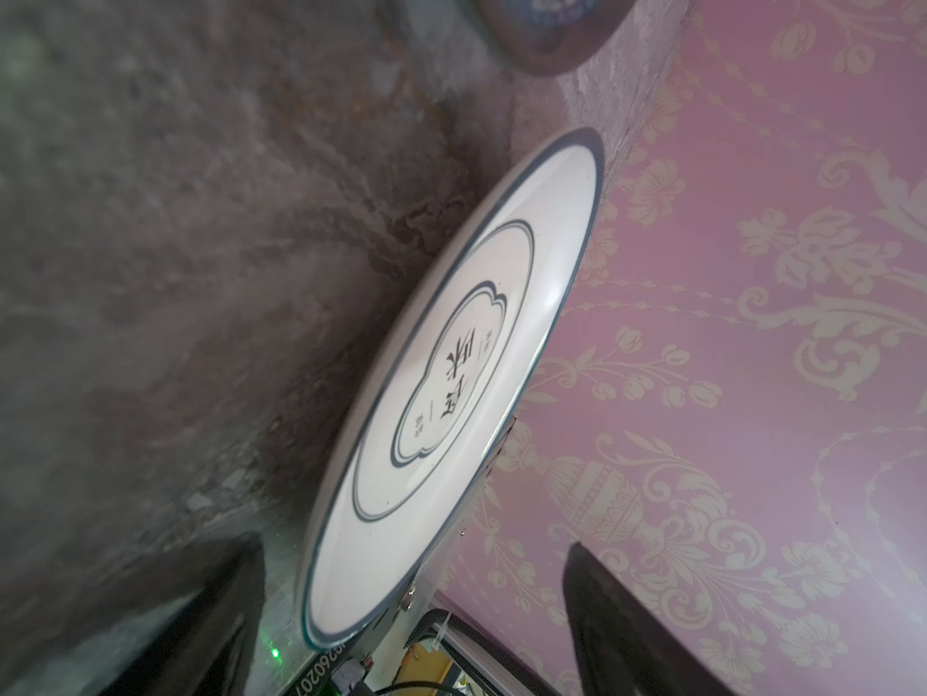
1. How far ahead of the fingertips, along the approach axis, is the white dark-rimmed plate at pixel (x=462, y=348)? (in cm) Answer in a sentence.
Counting only the direction the gripper points, the white dark-rimmed plate is ahead of the jaw tips by 6.6 centimetres.
2. Report the horizontal and vertical correction that brings the gripper in line with the white dark-rimmed plate. (in cm) Answer in a sentence.
Lining up the fingers on the white dark-rimmed plate means moving them 2.0 centimetres to the right and 2.2 centimetres up.
